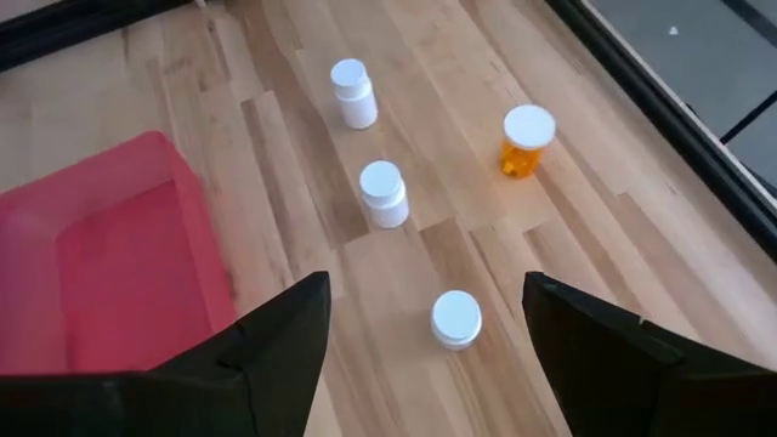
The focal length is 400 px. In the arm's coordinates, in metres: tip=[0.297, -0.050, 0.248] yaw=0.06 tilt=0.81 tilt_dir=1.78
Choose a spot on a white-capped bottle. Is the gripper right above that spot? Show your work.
White-capped bottle: pixel (384, 193)
Where the gripper would land: (454, 366)
Error right in the image: about -0.049 m
Error up in the image: about 0.133 m
Image right, in the arm's axes = (cos(yaw), sin(yaw)) = (cos(0.06), sin(0.06)) = (0.998, 0.060)
Image up, in the arm's axes = (-sin(yaw), cos(yaw)) = (-0.060, 0.998)
Move = error right * image right + error up * image up = -0.049 * (0.998, 0.060) + 0.133 * (-0.060, 0.998) = (-0.057, 0.130) m
Target = tip + move = (0.297, -0.050) + (-0.057, 0.130) = (0.240, 0.080) m
Length of the move = sqrt((-0.057)^2 + 0.130^2) = 0.142 m
Lined up (within 0.02 m)? 0.142 >= 0.02, so no
